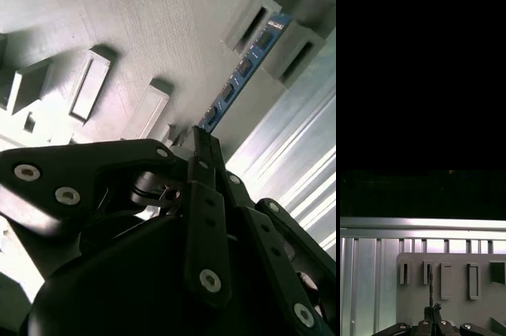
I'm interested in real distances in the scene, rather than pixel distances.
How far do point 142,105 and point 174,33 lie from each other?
0.181 ft

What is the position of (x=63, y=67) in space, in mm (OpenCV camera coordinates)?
(-78, -75, 210)

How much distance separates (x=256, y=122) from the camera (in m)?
0.220

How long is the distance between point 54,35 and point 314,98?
7.85 inches

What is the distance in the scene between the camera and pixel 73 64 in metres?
0.208

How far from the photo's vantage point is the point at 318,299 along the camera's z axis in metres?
0.093

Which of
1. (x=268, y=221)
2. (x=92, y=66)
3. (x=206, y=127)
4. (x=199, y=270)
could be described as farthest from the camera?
(x=92, y=66)

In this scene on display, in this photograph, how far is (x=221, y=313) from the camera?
0.065 metres

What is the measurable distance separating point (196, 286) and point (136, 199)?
0.053m

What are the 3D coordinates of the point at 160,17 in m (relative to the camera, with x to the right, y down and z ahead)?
(-0.005, -0.101, 0.185)

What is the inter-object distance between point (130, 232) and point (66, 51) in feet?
0.570

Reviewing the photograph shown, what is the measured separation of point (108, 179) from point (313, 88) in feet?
0.604

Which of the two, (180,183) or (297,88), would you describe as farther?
(297,88)

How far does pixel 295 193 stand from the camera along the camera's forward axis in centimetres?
26.0

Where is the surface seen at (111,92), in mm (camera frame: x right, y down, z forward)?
(-43, -58, 217)

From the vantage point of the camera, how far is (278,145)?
0.235 meters

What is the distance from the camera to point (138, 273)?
67mm

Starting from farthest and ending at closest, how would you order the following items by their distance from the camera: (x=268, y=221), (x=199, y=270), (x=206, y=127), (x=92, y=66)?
(x=92, y=66) → (x=206, y=127) → (x=268, y=221) → (x=199, y=270)

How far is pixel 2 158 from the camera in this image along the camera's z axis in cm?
7.6

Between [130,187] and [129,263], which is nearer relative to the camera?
[129,263]

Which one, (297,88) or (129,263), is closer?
(129,263)

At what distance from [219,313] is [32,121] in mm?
236

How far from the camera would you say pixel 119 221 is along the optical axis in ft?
0.329
